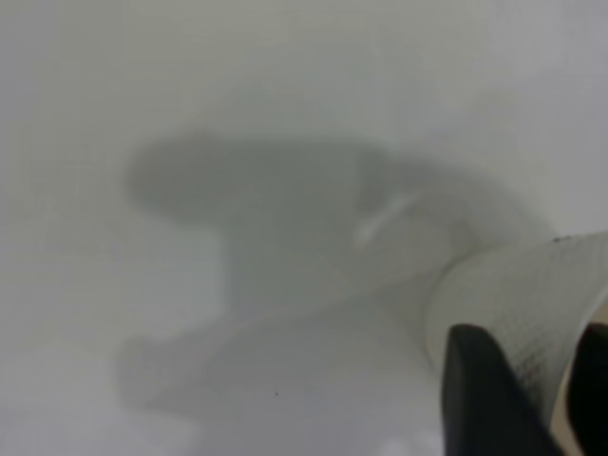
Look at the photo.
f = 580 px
### please estimate depth for the spot at pixel (195, 351)
Options: 48.4 cm | 97.9 cm | 23.9 cm
23.9 cm

### I'd like the distance from the camera to the spot at pixel (332, 370).
Options: 12.0 cm | 24.4 cm
24.4 cm

### How far back from the lens is the spot at pixel (231, 238)?
Options: 24.0 cm | 35.4 cm | 52.1 cm
24.0 cm

### How far back from the lens is the spot at pixel (582, 164)?
Options: 26.1 cm | 18.4 cm | 37.1 cm
26.1 cm

### What distance is there between the spot at pixel (195, 351) and the spot at pixel (582, 164)?
Options: 10.1 cm | 18.7 cm
18.7 cm

### Find out if the spot at pixel (235, 266) is farther than 50 cm from the camera
Options: Yes | No
No

### I'd like to know the distance between the spot at pixel (235, 266) and the spot at pixel (205, 205).
Options: 4.4 cm | 1.1 cm | 1.8 cm | 2.8 cm
2.8 cm

### What is the depth value of the spot at pixel (247, 379)?
Options: 16.8 cm | 11.7 cm | 24.1 cm | 8.2 cm
24.1 cm

